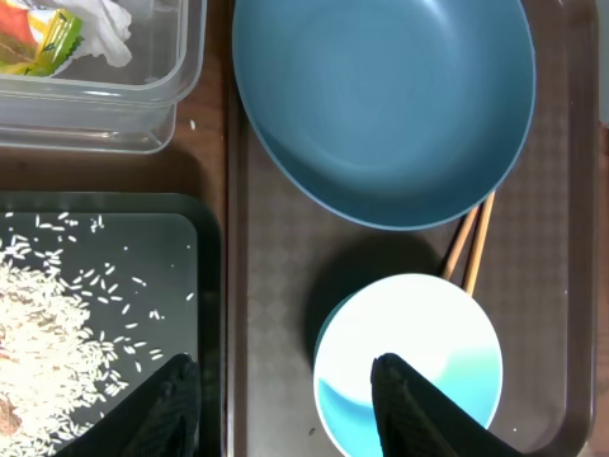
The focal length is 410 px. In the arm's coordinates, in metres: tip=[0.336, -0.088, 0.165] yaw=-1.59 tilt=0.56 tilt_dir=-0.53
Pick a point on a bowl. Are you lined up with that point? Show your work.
Bowl: at (410, 316)
Going straight down, the gripper lands at: (200, 288)
Error right in the picture ≈ 0.142 m
Error up in the picture ≈ -0.021 m
Picture right, in the arm's axes = (cos(yaw), sin(yaw)) = (cos(-1.59), sin(-1.59)) = (-0.019, -1.000)
Picture up, in the arm's axes = (-sin(yaw), cos(yaw)) = (1.000, -0.019)
Move = error right × picture right + error up × picture up = 0.142 × (-0.019, -1.000) + (-0.021) × (1.000, -0.019) = (-0.024, -0.142) m
New position = tip + move = (0.336, -0.088) + (-0.024, -0.142) = (0.312, -0.230) m
Length of the move = √((-0.024)² + (-0.142)²) = 0.144 m
Lined up (within 0.02 m)? 0.144 ≥ 0.02, so no
